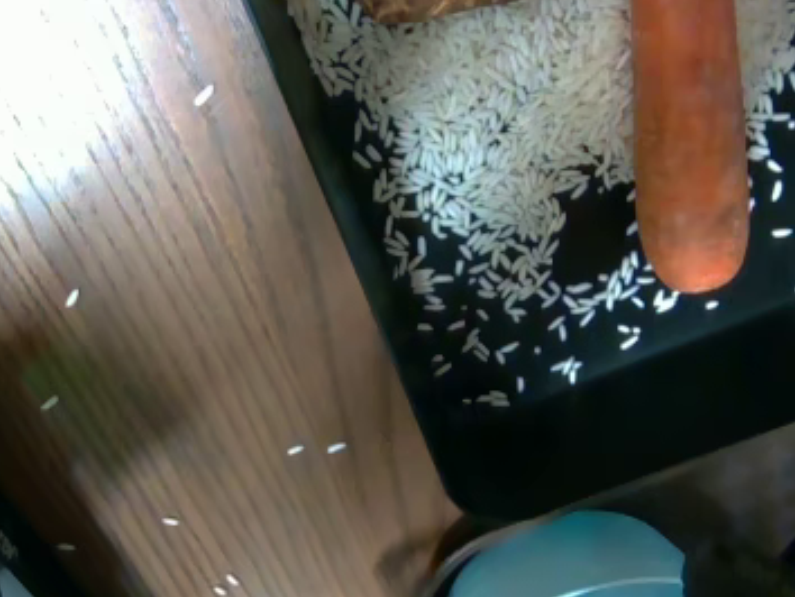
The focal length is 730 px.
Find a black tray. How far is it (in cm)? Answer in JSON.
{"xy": [737, 366], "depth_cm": 24.3}
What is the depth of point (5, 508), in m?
0.243
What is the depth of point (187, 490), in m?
0.260
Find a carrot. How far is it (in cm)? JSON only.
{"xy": [692, 225], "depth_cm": 19.4}
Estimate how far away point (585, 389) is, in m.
0.252
